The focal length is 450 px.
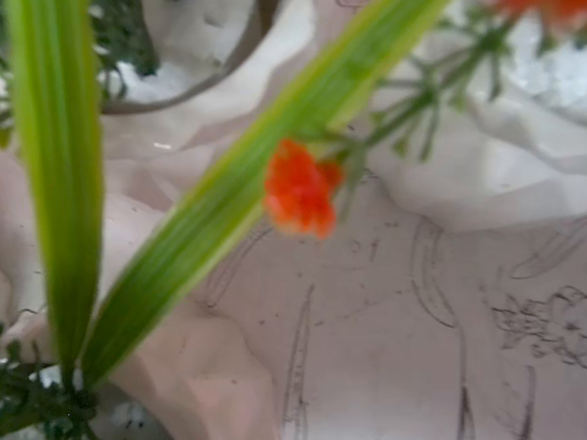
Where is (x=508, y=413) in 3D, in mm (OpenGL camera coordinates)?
(73, -63, -167)

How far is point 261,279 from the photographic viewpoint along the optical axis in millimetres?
170

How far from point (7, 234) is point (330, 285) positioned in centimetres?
12.9

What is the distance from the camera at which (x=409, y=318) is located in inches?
6.69

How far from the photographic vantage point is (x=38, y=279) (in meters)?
0.166

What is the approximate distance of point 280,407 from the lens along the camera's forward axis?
16.4 cm

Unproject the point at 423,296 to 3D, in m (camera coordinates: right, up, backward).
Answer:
(0.045, -0.026, -0.171)

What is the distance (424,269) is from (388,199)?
2.7 centimetres

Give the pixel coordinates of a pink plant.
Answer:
[202,390]

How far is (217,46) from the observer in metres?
0.112

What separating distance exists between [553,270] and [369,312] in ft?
0.213

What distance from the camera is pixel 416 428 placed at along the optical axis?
0.165m

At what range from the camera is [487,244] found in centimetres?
17.5

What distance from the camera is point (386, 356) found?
168mm

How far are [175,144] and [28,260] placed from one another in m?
0.100
